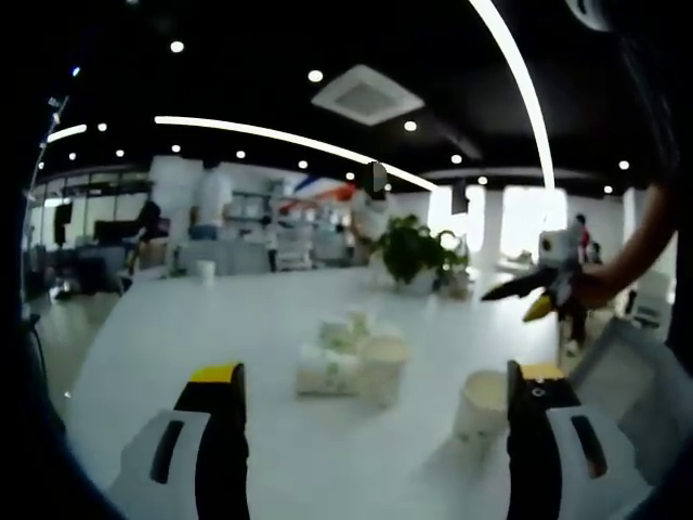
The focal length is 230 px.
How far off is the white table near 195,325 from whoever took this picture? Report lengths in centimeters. 41.5 cm
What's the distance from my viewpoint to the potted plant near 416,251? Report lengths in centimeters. 83.4 cm
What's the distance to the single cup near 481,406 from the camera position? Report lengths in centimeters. 15.6 cm
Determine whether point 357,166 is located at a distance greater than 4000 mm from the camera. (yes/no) yes
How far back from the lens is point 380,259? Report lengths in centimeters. 98.2 cm
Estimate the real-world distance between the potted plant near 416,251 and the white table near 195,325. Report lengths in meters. 0.739 m
